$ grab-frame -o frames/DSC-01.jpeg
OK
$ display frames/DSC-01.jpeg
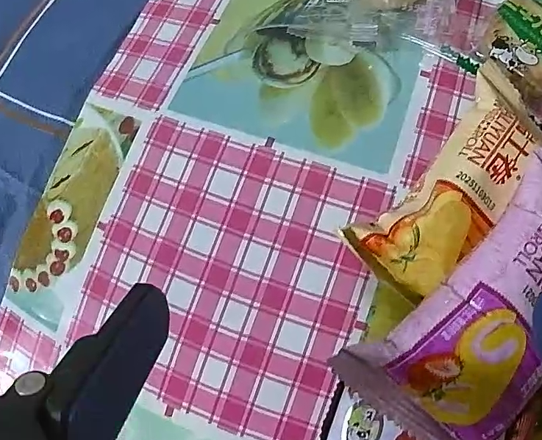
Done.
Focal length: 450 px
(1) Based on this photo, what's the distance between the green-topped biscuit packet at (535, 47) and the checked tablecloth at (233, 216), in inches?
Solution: 6.4 inches.
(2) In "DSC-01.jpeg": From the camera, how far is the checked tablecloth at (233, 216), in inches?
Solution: 7.8 inches.
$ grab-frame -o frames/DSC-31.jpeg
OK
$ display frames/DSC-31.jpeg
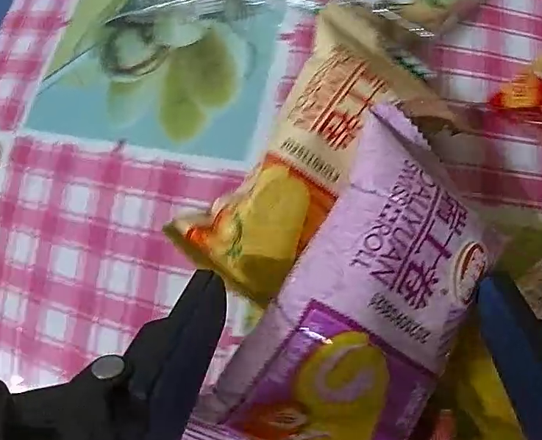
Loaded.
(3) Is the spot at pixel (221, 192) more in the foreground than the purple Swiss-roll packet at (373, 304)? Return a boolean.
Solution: False
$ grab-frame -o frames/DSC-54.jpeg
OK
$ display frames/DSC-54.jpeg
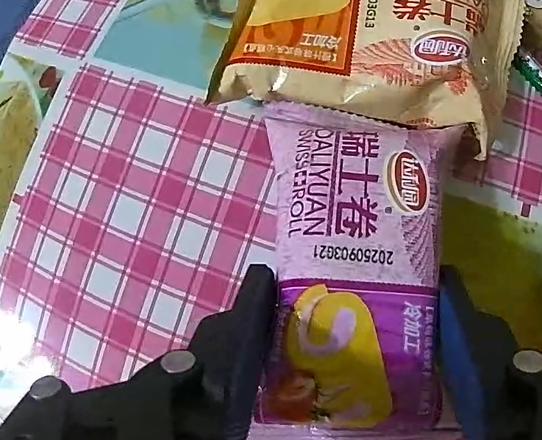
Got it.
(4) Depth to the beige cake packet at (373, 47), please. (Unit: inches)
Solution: 5.0 inches.
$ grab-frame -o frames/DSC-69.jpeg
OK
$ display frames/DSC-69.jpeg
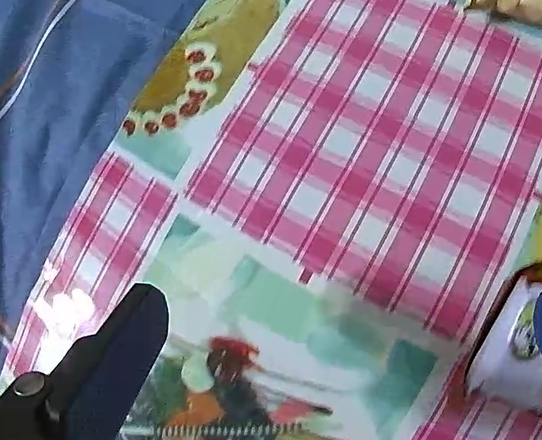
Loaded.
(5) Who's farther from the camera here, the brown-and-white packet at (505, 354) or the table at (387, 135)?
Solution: The table.
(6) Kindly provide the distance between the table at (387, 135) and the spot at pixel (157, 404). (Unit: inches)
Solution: 5.5 inches.
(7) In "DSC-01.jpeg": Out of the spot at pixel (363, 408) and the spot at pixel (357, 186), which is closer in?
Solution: The spot at pixel (363, 408).
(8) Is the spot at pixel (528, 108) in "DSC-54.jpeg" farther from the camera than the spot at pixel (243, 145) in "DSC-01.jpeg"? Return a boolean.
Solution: False
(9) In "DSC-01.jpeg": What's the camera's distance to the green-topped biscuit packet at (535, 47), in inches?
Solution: 6.9 inches.
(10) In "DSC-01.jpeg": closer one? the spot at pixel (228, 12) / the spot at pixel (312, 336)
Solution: The spot at pixel (312, 336).
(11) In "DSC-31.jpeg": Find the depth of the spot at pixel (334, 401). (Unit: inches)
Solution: 3.8 inches.
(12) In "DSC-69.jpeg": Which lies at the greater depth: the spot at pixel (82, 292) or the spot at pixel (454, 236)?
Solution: The spot at pixel (82, 292).
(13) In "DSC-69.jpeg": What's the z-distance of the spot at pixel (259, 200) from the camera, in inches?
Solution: 6.8 inches.
